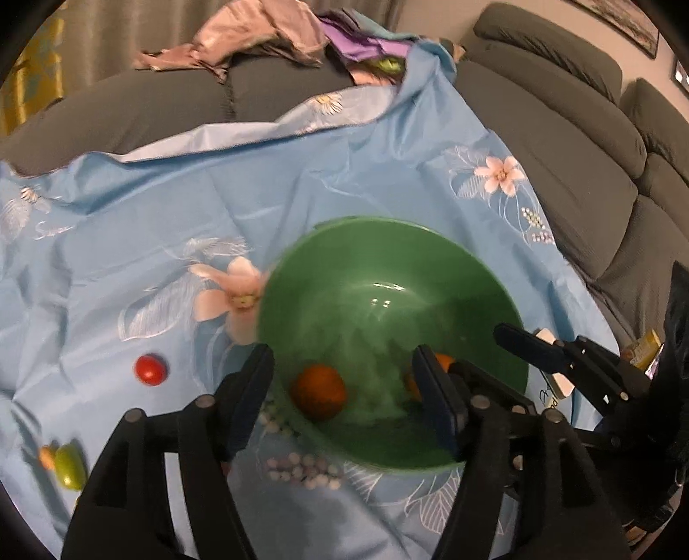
* **camera range to the spot at column 300, row 60 (meters):** 0.38
* **the spot at column 260, row 372 distance to camera (meters):** 0.09
* **extra depth of the spot at column 471, row 375 over the spot at column 221, row 423 (meters):** 0.05
* **the spot at column 449, row 200 z distance from camera (meters):** 0.44
* **viewer distance to the spot at column 147, row 251 (meters):** 0.25
